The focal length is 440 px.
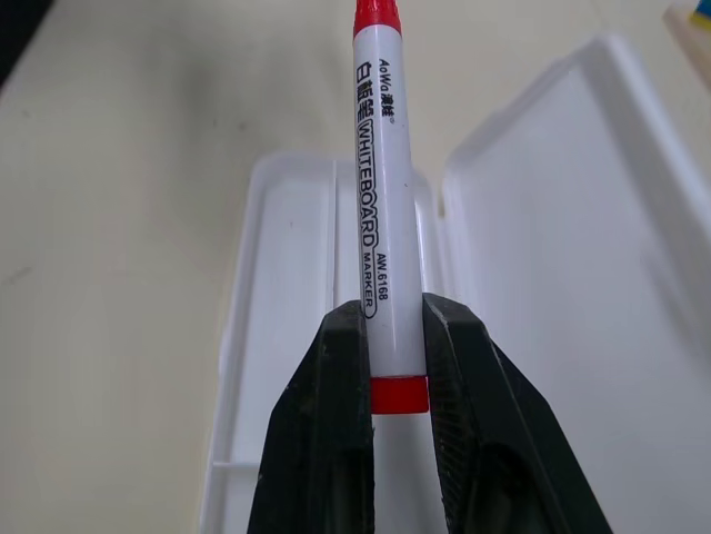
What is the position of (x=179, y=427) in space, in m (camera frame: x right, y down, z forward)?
(-0.060, 0.057, 0.154)

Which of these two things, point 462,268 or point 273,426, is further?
point 462,268

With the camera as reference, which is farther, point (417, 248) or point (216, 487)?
point (216, 487)

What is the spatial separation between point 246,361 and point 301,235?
0.06 meters

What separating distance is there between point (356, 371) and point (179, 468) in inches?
4.37

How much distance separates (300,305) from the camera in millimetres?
184

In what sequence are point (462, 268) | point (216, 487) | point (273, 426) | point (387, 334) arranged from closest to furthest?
1. point (273, 426)
2. point (387, 334)
3. point (216, 487)
4. point (462, 268)

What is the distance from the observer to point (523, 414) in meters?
0.06

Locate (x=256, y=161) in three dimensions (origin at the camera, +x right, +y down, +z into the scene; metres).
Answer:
(-0.047, -0.052, 0.218)

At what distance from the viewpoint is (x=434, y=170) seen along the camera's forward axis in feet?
0.75

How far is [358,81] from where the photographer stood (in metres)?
0.11

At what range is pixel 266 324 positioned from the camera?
17.8 centimetres

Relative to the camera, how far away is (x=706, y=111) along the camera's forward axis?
0.29m

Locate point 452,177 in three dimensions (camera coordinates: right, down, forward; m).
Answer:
(0.054, -0.046, 0.228)

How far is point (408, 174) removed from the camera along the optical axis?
10.5cm

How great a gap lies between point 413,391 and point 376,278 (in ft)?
0.08

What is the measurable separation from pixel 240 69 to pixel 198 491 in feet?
0.71

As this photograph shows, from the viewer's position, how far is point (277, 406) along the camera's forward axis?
6.7 centimetres

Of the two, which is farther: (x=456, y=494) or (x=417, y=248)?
(x=417, y=248)

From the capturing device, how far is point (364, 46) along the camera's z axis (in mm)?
111

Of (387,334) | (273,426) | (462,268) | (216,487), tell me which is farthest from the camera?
(462,268)

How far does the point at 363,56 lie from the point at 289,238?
0.10 m

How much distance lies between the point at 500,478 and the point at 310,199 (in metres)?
0.17
